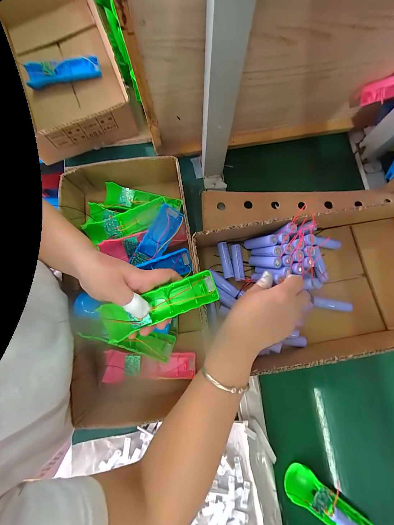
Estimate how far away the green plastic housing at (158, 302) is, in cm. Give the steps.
Endpoints: (104, 327), (216, 286)
Real size ≈ 15.7 cm
Size in pixels = √((216 − 104)² + (327 − 286)²) = 119 px
Focal length ≈ 220 px
Depth = focal length × real size / size in pixels = 220 × 15.7 / 119 = 29.0 cm
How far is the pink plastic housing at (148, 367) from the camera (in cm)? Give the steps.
Endpoints: (105, 366), (195, 366)
Real size ≈ 15.8 cm
Size in pixels = 195 − 105 = 90 px
Depth = focal length × real size / size in pixels = 220 × 15.8 / 90 = 38.6 cm
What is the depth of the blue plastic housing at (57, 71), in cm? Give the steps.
Endpoints: (26, 80), (100, 68)
Real size ≈ 16.5 cm
Size in pixels = √((100 − 26)² + (80 − 68)²) = 75 px
Depth = focal length × real size / size in pixels = 220 × 16.5 / 75 = 48.4 cm
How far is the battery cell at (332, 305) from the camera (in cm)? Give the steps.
Endpoints: (311, 301), (352, 308)
Real size ≈ 7.5 cm
Size in pixels = √((352 − 311)² + (308 − 301)²) = 42 px
Depth = focal length × real size / size in pixels = 220 × 7.5 / 42 = 39.3 cm
